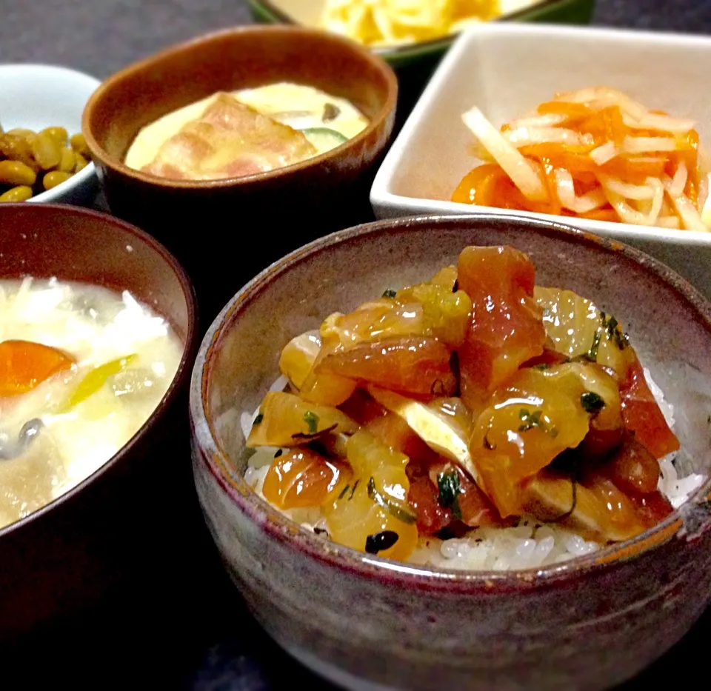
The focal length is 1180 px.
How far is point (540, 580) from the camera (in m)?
0.220
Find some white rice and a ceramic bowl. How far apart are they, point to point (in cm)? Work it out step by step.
White rice: at (488, 538), depth: about 25.3 cm
Ceramic bowl: at (246, 195), depth: about 32.0 cm
Difference in the image plane: about 10.0 cm
Depth difference = 32.0 - 25.3 = 6.7 cm
Straight-line distance = sqrt(difference in the image plane^2 + depth difference^2) = sqrt(10.0^2 + 6.7^2) = 12.0 cm
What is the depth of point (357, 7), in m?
0.485
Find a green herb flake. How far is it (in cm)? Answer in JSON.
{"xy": [449, 492], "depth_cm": 25.2}
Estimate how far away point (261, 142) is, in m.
0.359
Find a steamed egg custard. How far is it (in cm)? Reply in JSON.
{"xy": [245, 133], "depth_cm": 36.4}
